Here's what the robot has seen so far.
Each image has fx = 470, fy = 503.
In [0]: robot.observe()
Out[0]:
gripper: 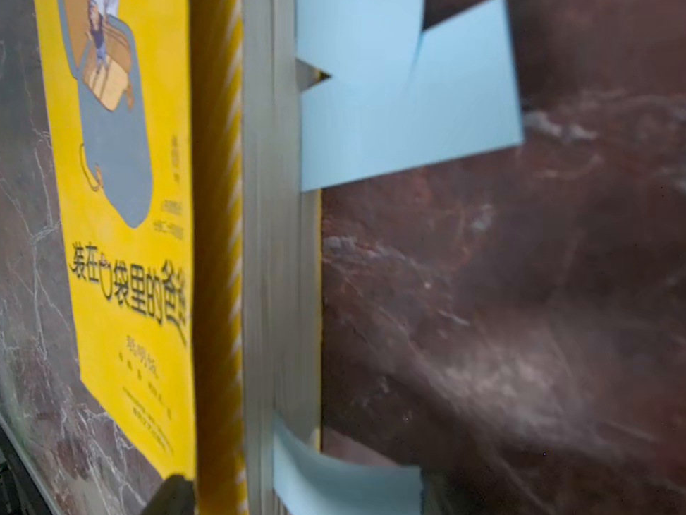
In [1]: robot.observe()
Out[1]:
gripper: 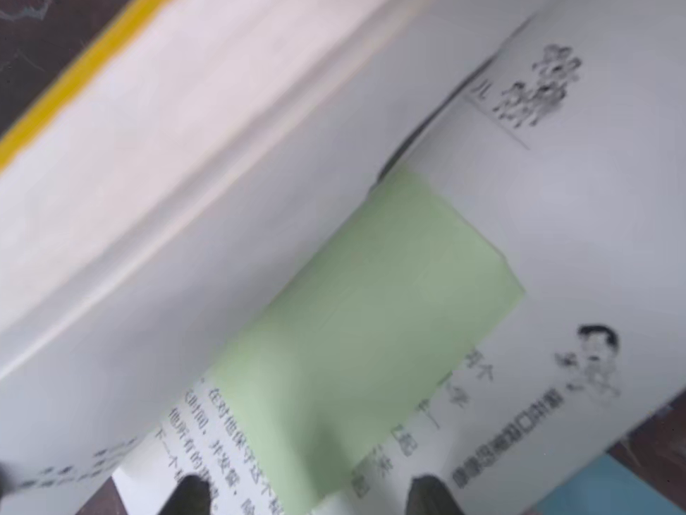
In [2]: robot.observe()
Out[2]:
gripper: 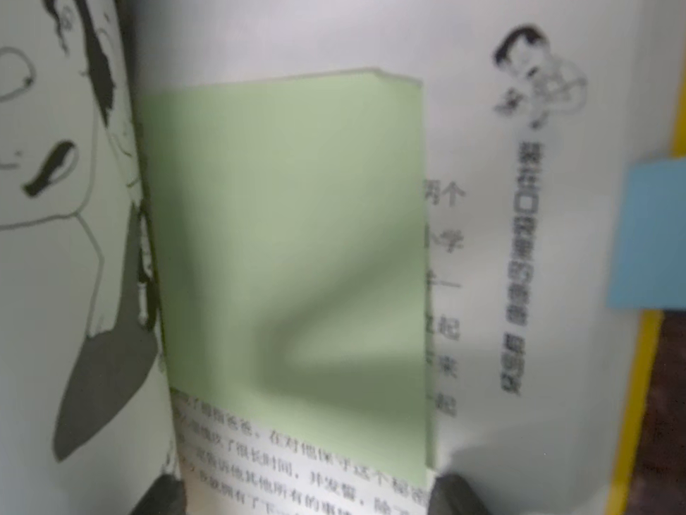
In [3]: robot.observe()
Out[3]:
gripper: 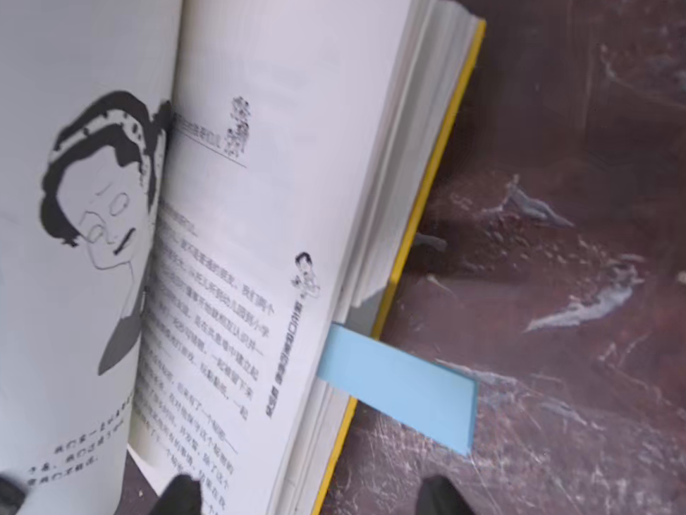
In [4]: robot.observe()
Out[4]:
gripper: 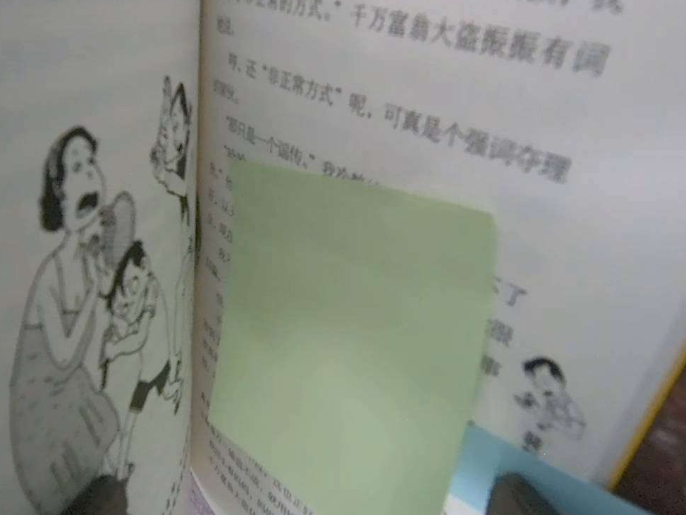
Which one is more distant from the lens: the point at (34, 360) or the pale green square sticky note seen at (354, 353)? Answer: The pale green square sticky note seen at (354, 353).
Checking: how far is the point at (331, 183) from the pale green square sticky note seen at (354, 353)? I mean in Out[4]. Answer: 3.8 cm.
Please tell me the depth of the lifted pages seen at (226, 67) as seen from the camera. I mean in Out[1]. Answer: 4.5 cm.
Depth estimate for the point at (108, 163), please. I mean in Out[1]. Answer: 5.0 cm.
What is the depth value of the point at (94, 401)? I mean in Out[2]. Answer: 8.7 cm.
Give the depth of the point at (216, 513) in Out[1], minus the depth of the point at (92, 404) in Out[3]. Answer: -3.0 cm.
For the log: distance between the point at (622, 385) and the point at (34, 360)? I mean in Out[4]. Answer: 9.6 cm.
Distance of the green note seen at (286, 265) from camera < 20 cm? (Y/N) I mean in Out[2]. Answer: Y.
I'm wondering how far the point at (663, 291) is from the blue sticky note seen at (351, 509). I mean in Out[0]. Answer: 6.5 cm.
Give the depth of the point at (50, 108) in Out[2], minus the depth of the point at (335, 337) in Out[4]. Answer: -4.4 cm.
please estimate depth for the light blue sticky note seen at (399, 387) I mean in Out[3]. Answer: 14.5 cm.
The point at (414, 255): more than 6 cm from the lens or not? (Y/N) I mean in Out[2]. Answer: Y.
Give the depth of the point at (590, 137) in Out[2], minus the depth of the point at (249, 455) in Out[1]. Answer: -7.0 cm.
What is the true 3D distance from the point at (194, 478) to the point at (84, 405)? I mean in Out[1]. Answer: 2.7 cm.
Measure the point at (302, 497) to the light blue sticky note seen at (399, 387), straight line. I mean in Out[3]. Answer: 7.1 cm.
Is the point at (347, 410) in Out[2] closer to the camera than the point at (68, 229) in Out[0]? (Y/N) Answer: Y.
